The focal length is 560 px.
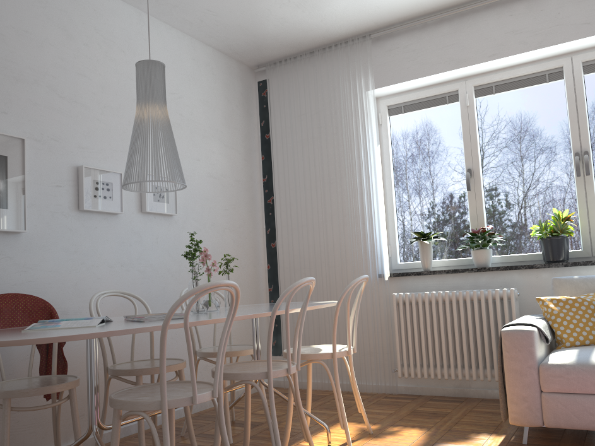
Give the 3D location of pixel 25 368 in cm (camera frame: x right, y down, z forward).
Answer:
(-146, 78, 297)

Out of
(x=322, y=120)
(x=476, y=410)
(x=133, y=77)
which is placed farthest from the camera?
(x=322, y=120)

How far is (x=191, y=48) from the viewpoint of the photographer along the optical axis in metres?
4.49

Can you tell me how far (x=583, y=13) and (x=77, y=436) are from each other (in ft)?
13.2

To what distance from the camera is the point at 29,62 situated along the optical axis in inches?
126

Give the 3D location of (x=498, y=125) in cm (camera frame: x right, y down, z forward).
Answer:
(155, -75, 435)

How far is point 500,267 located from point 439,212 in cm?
73

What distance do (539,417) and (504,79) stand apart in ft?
8.53

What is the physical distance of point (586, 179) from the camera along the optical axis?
13.1 feet

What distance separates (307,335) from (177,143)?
1.90 m

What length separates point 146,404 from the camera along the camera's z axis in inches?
75.5

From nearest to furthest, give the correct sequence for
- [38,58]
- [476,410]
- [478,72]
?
[38,58] → [476,410] → [478,72]

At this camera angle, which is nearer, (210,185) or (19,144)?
(19,144)

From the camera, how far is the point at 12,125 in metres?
3.07

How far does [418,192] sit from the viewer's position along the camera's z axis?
464cm

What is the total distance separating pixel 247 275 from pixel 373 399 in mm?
1470

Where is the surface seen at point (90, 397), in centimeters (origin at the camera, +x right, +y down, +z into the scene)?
(-82, 69, 220)

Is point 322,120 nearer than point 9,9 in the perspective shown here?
No

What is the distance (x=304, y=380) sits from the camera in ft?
15.4

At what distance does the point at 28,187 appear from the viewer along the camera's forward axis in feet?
10.2

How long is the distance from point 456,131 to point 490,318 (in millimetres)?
1544

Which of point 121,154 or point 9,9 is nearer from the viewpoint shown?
point 9,9

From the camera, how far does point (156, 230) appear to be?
12.9 ft
